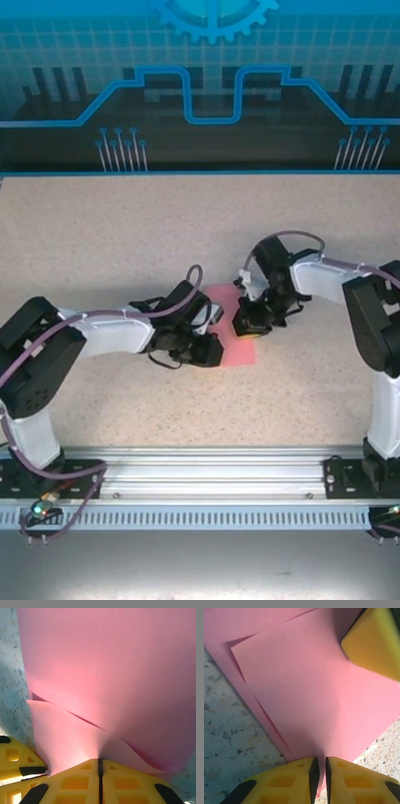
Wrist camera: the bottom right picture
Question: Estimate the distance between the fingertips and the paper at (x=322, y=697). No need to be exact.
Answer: approximately 4cm

